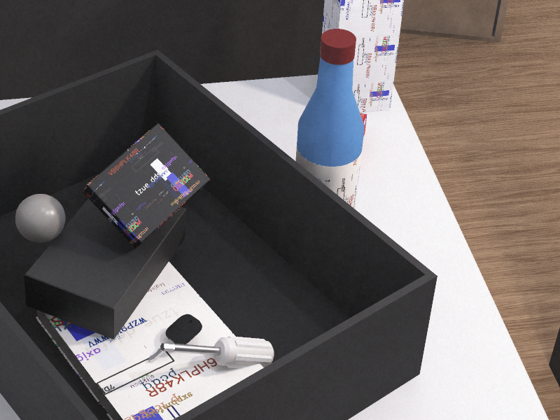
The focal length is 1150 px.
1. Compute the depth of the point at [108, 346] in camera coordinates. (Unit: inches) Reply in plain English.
Roughly 38.3 in from the viewpoint.
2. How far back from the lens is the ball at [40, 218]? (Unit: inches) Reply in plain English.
Approximately 38.6 in.
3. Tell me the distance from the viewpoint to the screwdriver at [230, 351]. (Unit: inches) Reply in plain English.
Close to 37.2 in.
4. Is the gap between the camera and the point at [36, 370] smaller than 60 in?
yes
